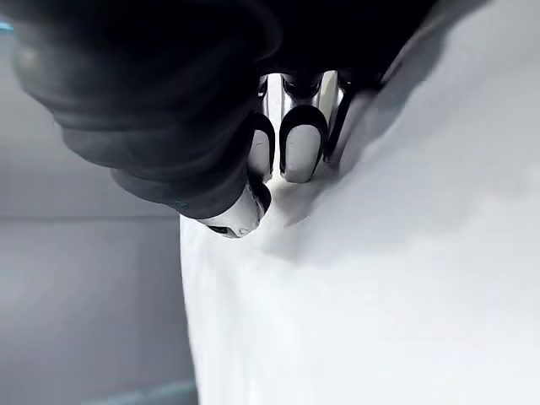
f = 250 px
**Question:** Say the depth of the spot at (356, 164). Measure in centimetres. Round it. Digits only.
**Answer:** 9

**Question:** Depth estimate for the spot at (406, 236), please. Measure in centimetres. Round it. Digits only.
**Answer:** 8

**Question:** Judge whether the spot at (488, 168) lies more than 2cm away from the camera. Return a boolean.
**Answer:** True

